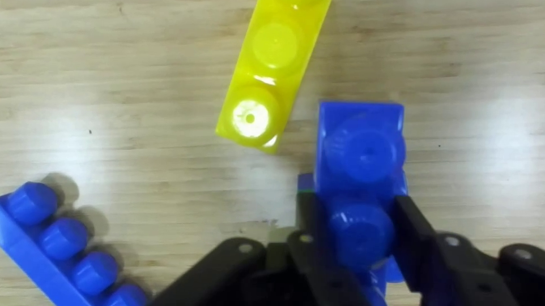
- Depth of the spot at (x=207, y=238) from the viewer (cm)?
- about 29.9cm
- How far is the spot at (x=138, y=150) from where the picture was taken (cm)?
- about 29.1cm
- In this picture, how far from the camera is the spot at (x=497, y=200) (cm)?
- about 27.4cm
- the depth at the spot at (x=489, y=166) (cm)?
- about 27.0cm
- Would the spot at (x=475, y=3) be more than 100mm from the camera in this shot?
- yes
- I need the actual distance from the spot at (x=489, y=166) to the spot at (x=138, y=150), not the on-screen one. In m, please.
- about 0.237m
